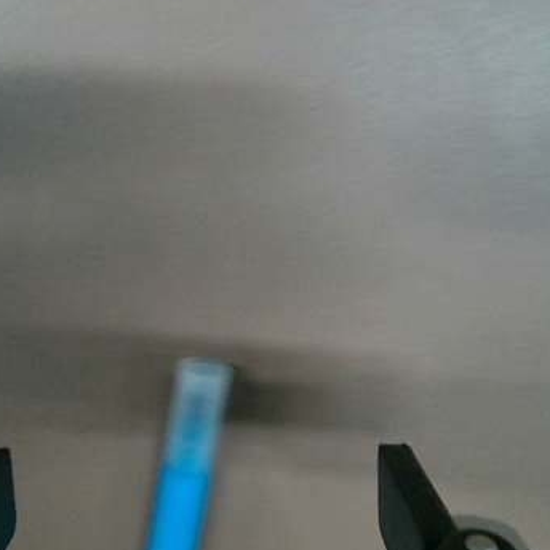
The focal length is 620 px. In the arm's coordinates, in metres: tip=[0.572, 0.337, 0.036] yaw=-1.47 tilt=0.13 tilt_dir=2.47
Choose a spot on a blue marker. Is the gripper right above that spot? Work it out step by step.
Blue marker: at (203, 381)
Where the gripper would land: (211, 395)
Offset right in the image ≈ -0.003 m
Offset up in the image ≈ 0.004 m
Image right, in the arm's axes = (cos(yaw), sin(yaw)) = (cos(-1.47), sin(-1.47)) = (0.101, -0.995)
Image up, in the arm's axes = (-sin(yaw), cos(yaw)) = (0.995, 0.101)
Move = offset right × image right + offset up × image up = -0.003 × (0.101, -0.995) + 0.004 × (0.995, 0.101) = (0.004, 0.003) m
Goal = tip + move = (0.572, 0.337) + (0.004, 0.003) = (0.576, 0.340) m
Distance to move = √(0.004² + 0.003²) = 0.005 m
Lined up (within 0.02 m)? 0.005 < 0.02, so yes
